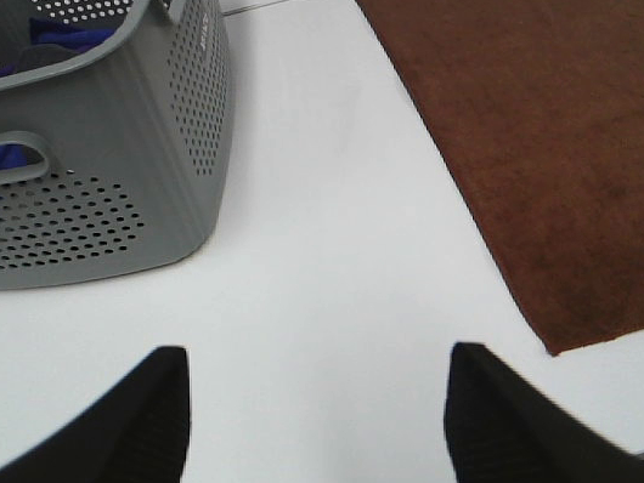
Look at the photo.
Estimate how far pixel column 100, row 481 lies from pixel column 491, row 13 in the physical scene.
Approx. 643 mm.

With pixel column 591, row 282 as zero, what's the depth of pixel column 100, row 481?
Approx. -337 mm.

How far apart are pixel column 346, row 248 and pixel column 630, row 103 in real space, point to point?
Approx. 275 mm.

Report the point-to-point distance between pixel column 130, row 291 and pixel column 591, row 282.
Approx. 334 mm.

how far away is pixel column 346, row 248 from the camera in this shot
Approx. 459 mm.

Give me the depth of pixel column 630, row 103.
Approx. 511 mm.

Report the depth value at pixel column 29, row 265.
Approx. 442 mm.

